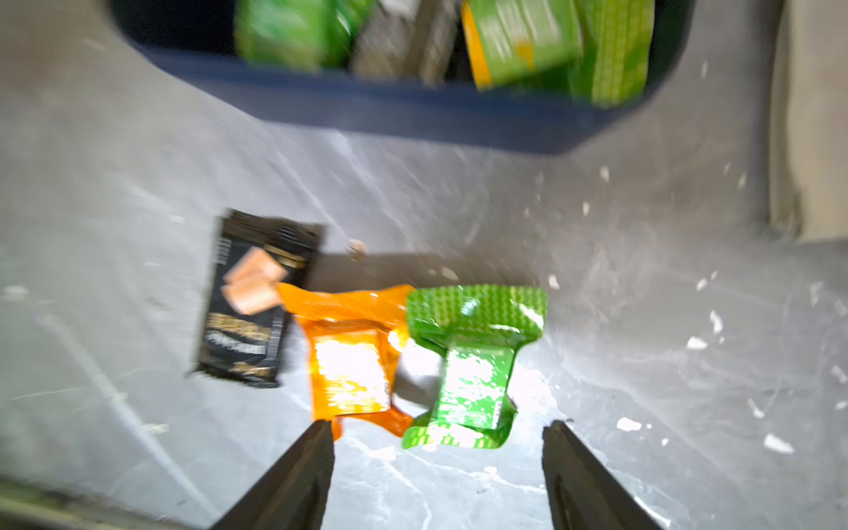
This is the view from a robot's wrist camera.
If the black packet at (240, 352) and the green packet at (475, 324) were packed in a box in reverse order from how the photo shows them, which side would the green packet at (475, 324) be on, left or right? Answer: Left
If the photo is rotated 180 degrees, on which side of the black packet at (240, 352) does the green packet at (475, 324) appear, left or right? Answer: Left
